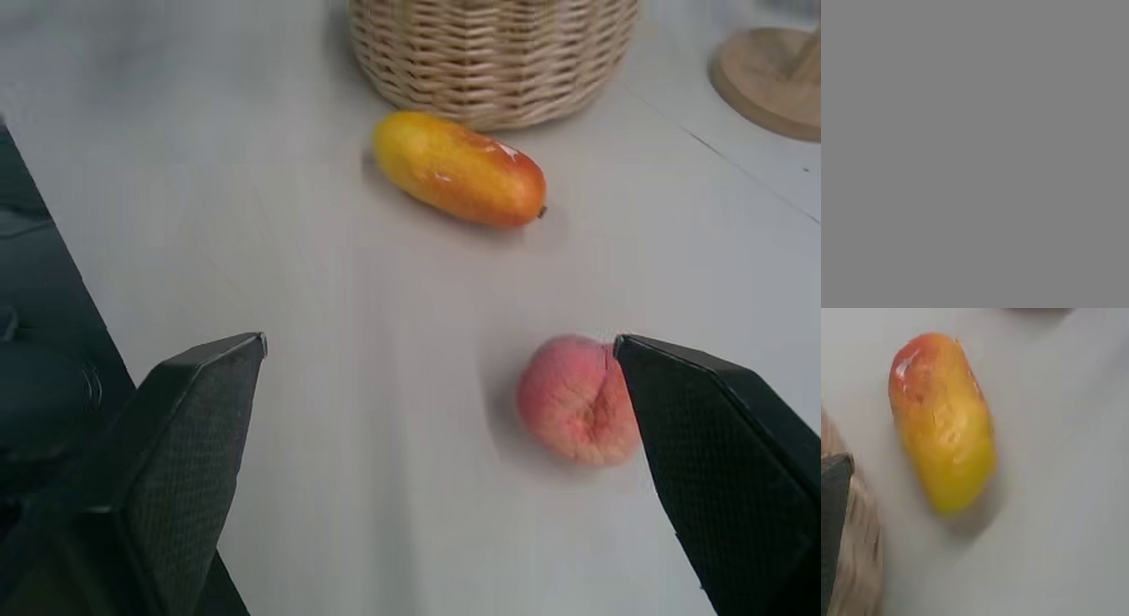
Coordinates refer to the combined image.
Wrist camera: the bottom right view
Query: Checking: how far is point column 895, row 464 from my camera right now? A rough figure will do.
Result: ~27 centimetres
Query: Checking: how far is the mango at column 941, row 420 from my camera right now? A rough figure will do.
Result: ~23 centimetres
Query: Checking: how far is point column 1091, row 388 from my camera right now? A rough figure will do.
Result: ~29 centimetres
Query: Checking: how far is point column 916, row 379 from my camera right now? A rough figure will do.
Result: ~24 centimetres
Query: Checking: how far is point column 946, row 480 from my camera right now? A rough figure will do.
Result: ~22 centimetres
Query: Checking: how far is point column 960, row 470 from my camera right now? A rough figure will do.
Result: ~22 centimetres
